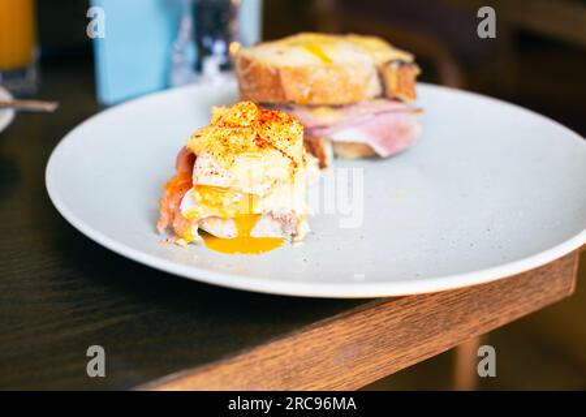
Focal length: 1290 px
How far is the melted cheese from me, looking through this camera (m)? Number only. 0.753
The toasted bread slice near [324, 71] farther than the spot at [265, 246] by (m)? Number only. 0.121
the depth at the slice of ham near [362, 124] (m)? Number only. 0.737
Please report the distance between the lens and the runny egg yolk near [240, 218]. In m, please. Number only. 0.606
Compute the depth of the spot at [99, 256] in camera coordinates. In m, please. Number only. 0.609
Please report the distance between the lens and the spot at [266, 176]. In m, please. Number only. 0.600
